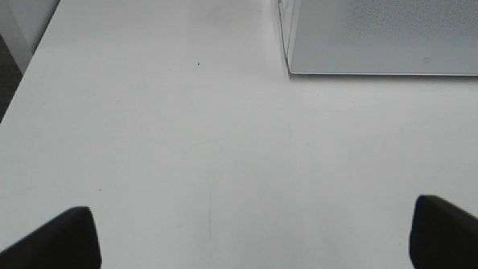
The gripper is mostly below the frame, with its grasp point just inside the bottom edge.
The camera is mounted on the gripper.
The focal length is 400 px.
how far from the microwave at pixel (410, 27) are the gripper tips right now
Approx. 17.3 inches
